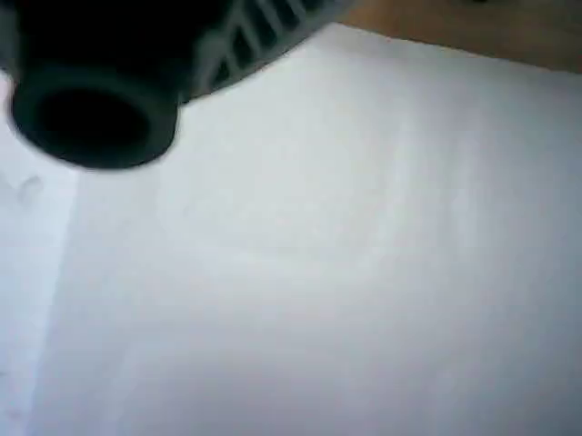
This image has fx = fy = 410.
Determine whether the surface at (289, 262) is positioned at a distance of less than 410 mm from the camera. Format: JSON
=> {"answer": true}
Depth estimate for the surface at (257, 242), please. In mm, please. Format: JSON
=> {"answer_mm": 224}
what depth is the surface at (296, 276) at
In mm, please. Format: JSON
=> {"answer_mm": 229}
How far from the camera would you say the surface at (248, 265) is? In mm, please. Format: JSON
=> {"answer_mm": 226}
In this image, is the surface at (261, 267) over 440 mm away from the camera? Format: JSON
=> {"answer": false}
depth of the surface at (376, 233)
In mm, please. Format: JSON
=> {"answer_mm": 229}
